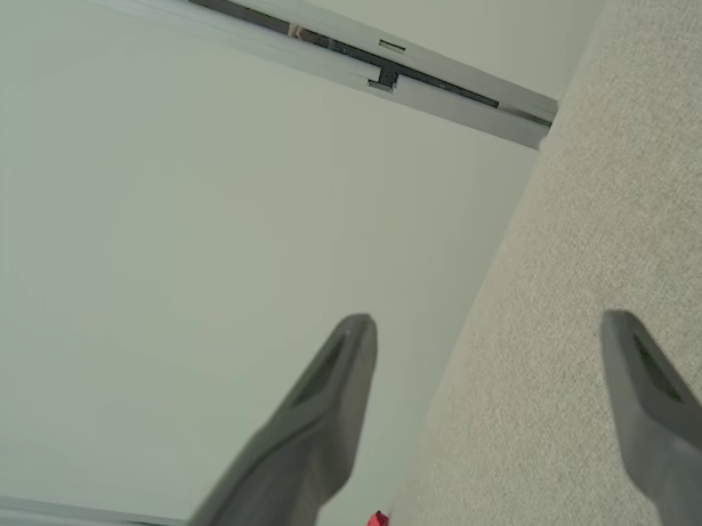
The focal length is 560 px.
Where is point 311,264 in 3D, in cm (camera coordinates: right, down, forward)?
(-6.0, 0.3, 94.1)

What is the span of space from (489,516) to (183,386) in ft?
2.710

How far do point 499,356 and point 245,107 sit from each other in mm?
573

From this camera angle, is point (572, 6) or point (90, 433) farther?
point (90, 433)

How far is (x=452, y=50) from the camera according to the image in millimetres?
763

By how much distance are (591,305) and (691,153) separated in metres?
0.092

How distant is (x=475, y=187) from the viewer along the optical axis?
85.6 cm

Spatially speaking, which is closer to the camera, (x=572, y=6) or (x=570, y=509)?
(x=570, y=509)

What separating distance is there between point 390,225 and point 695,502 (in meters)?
0.838

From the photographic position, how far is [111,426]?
113.1 cm

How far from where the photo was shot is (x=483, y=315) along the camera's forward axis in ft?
1.565

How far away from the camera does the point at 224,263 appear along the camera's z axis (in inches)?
37.47

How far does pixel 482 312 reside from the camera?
0.484 meters

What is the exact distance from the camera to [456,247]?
907mm

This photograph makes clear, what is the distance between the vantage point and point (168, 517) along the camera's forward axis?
4.071ft

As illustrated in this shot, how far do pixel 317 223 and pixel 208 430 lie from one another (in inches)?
19.22

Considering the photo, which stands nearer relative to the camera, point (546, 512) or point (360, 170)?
point (546, 512)

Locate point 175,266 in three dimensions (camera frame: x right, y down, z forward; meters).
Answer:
(-0.269, 0.007, 0.960)

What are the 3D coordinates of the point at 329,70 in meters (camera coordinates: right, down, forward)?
(-0.026, -0.261, 0.794)

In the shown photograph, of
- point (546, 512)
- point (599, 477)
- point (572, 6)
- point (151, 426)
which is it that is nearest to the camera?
point (599, 477)

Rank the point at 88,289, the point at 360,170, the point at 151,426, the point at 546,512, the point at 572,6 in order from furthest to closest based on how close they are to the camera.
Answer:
the point at 151,426 > the point at 88,289 > the point at 360,170 > the point at 572,6 > the point at 546,512

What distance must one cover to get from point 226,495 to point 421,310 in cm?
91.0

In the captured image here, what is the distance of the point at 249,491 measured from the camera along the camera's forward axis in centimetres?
7.5
